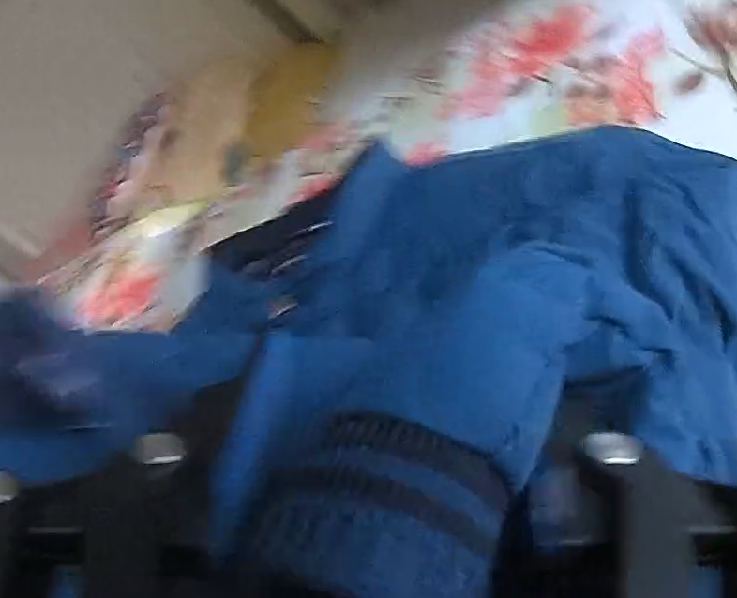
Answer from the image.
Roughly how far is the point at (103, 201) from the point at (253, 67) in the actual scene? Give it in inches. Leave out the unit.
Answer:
17.7
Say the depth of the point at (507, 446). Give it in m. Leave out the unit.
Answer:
0.081
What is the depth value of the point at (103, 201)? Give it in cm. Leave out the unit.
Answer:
113.4
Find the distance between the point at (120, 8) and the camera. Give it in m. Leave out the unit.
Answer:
1.119
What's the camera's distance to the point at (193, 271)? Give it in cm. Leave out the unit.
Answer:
58.8
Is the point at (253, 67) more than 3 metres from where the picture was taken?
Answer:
No.
